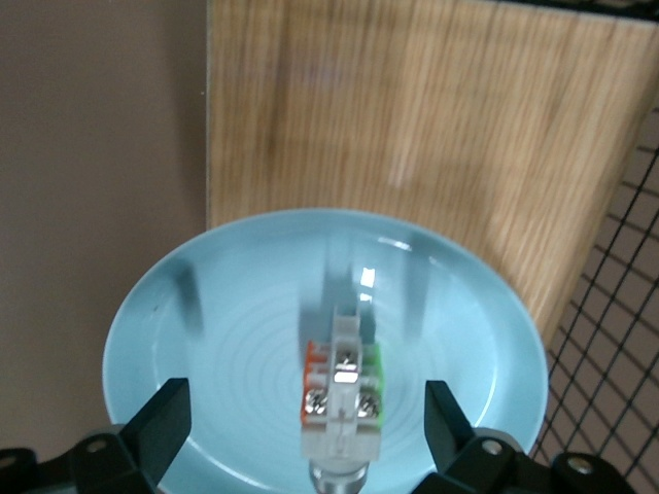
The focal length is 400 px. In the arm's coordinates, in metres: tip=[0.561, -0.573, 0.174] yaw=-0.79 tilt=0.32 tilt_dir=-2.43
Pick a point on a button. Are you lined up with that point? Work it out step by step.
Button: pixel (340, 397)
Going straight down, the gripper lands at: (307, 402)
Error right in the picture ≈ 0.013 m
Error up in the picture ≈ 0.016 m
Picture right, in the arm's axes = (cos(yaw), sin(yaw)) = (cos(-0.79), sin(-0.79)) = (0.704, -0.710)
Picture up, in the arm's axes = (-sin(yaw), cos(yaw)) = (0.710, 0.704)
Move = error right × picture right + error up × picture up = 0.013 × (0.704, -0.710) + 0.016 × (0.710, 0.704) = (0.021, 0.002) m
Target = tip + move = (0.561, -0.573) + (0.021, 0.002) = (0.582, -0.571) m
Length of the move = √(0.021² + 0.002²) = 0.021 m
Lined up (within 0.02 m)? 0.021 ≥ 0.02, so no
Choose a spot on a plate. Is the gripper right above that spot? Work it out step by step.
Plate: pixel (155, 300)
Going straight down, the gripper lands at: (307, 402)
Error right in the picture ≈ -0.057 m
Error up in the picture ≈ 0.046 m
Picture right, in the arm's axes = (cos(yaw), sin(yaw)) = (cos(-0.79), sin(-0.79)) = (0.704, -0.710)
Picture up, in the arm's axes = (-sin(yaw), cos(yaw)) = (0.710, 0.704)
Move = error right × picture right + error up × picture up = -0.057 × (0.704, -0.710) + 0.046 × (0.710, 0.704) = (-0.007, 0.073) m
Target = tip + move = (0.561, -0.573) + (-0.007, 0.073) = (0.554, -0.500) m
Length of the move = √((-0.007)² + 0.073²) = 0.073 m
Lined up (within 0.02 m)? 0.073 ≥ 0.02, so no
